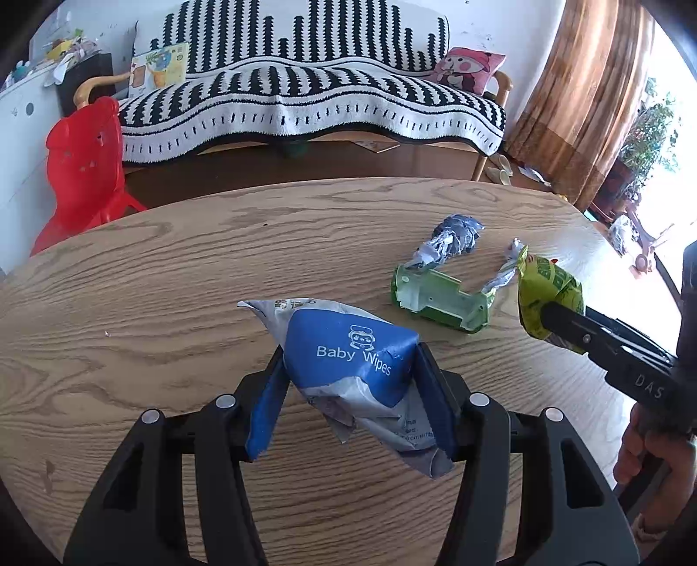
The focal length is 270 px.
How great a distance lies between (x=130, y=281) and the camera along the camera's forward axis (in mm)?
180

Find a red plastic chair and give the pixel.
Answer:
(84, 169)

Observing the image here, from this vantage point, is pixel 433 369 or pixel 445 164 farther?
pixel 445 164

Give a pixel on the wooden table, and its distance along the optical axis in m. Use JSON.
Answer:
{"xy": [174, 279], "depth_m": 0.188}

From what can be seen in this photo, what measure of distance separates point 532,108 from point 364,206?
6.991 feet

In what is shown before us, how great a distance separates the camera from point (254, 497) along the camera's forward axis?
0.107m

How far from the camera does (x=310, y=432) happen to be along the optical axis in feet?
0.453

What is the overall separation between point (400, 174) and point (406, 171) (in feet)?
0.193

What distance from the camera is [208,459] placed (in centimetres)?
4.8

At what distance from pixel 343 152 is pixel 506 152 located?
1.401 metres

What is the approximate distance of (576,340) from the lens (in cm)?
11.3

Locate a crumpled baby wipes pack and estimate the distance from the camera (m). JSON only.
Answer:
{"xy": [349, 356], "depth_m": 0.094}

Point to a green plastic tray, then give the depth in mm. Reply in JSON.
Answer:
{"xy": [439, 300], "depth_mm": 183}

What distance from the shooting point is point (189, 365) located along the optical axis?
150mm

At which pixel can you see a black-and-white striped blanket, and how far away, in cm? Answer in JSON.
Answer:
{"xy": [305, 100], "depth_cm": 62.5}

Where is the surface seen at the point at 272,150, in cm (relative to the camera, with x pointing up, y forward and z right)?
(66.6, 120.5, -39.2)

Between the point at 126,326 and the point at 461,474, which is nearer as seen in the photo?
the point at 461,474

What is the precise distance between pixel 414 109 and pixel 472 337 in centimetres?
79.6

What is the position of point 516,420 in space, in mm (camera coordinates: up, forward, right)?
(-44, 65, 53)

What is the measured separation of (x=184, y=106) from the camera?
52.6cm

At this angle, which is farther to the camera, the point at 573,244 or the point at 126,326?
the point at 573,244

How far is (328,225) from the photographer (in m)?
0.247
